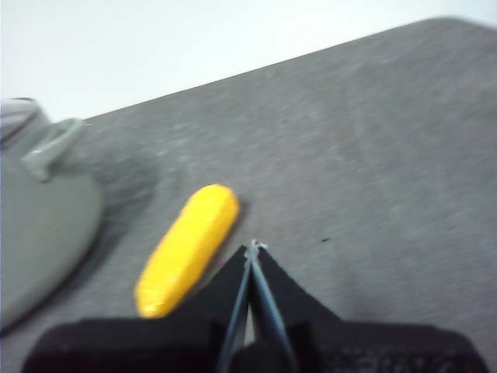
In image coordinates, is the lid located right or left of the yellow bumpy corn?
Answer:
left
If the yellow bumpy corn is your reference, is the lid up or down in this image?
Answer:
up
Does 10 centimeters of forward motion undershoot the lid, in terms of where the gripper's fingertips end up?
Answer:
yes
